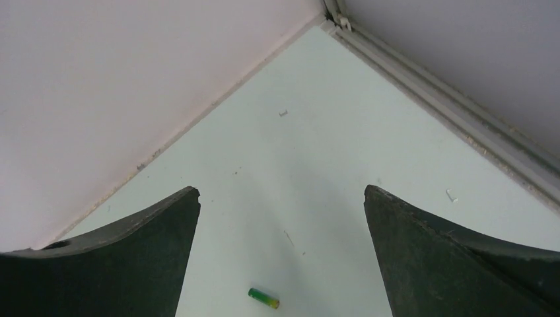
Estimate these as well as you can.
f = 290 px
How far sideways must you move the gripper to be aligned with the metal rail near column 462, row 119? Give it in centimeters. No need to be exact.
It's 22 centimeters right.
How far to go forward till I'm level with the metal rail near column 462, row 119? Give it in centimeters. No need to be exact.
17 centimeters from the fingertips.
